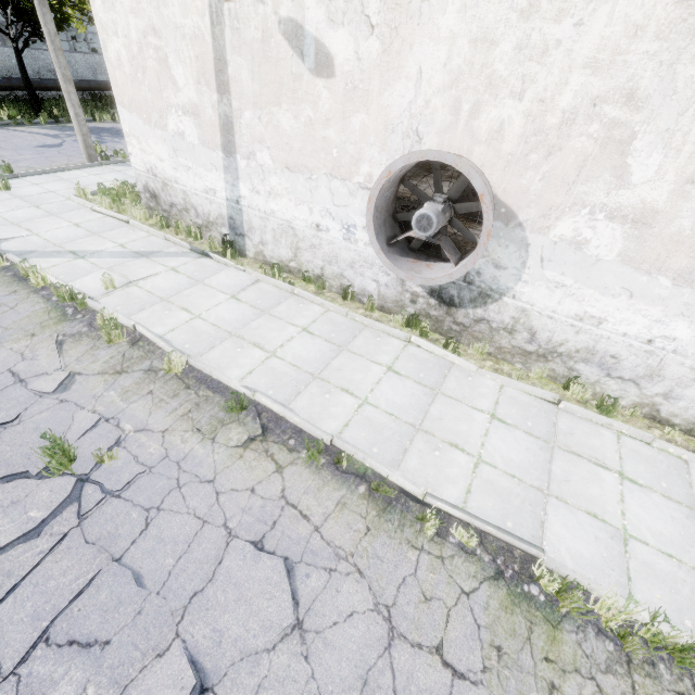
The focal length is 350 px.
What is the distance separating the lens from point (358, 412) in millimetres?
5773

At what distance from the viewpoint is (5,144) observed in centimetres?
1512

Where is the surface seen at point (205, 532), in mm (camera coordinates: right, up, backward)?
(-1674, -2187, -4105)

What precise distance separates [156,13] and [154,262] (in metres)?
5.10

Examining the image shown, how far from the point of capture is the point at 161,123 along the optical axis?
8.64m

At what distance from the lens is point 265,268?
878 centimetres

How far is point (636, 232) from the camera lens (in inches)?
202

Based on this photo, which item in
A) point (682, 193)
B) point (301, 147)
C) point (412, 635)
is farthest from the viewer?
point (301, 147)

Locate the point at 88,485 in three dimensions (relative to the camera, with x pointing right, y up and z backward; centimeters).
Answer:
(-323, -173, -433)

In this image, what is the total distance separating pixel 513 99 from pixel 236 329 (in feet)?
19.8

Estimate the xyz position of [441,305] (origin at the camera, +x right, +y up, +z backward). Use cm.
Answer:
(198, 88, -733)

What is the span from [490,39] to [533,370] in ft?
18.2

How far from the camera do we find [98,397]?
5414mm

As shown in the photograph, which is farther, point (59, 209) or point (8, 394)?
point (59, 209)

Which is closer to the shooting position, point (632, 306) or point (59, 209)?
point (632, 306)

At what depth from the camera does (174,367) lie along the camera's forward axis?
595 cm

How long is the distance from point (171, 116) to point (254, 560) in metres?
9.68

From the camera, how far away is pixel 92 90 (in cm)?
2492

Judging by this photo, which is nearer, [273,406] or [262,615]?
[262,615]

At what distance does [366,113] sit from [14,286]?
803cm

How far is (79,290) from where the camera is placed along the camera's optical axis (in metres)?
7.52

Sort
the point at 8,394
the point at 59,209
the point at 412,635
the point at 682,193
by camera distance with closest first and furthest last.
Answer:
the point at 412,635 → the point at 682,193 → the point at 8,394 → the point at 59,209

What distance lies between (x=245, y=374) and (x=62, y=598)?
3.53 meters
